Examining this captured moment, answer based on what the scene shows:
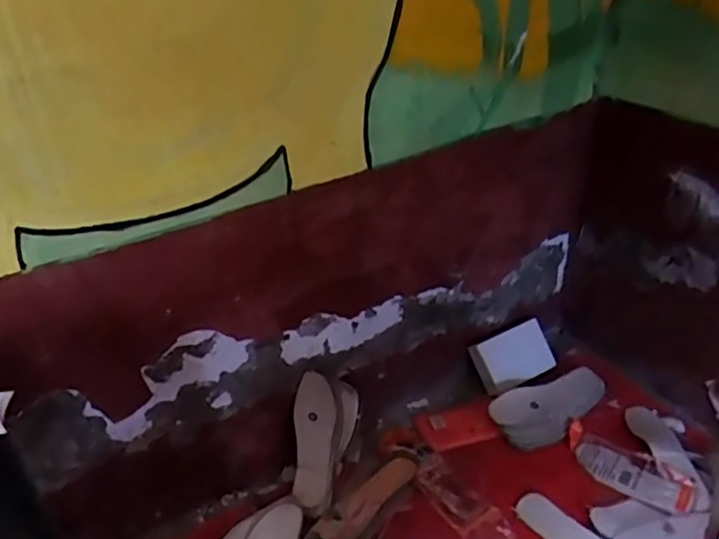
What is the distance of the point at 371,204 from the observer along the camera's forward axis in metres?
0.941

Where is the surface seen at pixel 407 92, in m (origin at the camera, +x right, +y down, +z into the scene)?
(0.071, -0.261, 0.905)

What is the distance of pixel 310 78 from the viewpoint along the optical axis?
2.612ft

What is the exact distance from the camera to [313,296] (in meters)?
0.967

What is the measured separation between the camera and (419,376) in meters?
1.182

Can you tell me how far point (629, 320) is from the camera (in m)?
1.126

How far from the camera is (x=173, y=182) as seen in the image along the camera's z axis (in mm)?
757

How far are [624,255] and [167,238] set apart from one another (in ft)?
2.651

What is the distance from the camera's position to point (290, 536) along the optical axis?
36.21 inches

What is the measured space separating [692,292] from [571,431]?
12.56 inches

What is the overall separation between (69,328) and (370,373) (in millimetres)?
520

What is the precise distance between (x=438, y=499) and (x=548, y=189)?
598mm

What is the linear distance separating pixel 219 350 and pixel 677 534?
2.425 ft

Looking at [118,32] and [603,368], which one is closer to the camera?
[118,32]

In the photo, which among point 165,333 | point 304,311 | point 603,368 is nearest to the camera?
point 165,333

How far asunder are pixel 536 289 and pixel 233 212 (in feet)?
2.372

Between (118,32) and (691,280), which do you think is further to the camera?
(691,280)

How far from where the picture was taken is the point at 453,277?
1.102 m

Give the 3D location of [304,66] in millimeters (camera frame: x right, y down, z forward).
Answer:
(-71, -261, 788)

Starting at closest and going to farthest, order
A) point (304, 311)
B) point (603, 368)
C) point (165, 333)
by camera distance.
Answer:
point (165, 333) → point (304, 311) → point (603, 368)

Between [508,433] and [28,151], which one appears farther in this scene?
[508,433]

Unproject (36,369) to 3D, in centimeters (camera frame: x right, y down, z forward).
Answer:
(-38.9, 12.1, 74.0)

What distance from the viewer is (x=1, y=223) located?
2.147 feet
